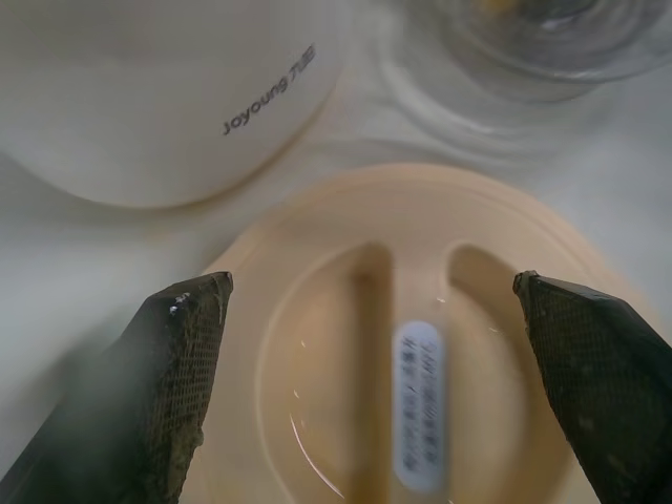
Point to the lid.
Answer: (419, 345)
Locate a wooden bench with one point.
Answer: This photo doesn't show any wooden bench.
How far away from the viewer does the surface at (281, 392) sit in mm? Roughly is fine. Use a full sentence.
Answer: Measured from the camera, the surface at (281, 392) is 112 mm away.
